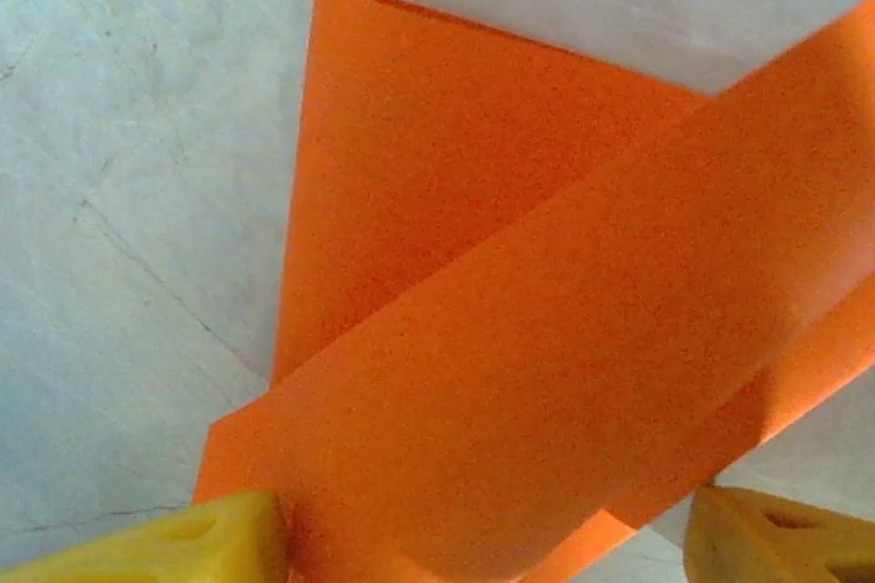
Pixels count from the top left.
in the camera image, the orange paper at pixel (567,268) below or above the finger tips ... above
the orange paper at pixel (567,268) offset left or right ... right 0.3in
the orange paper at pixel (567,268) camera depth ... 2.8in
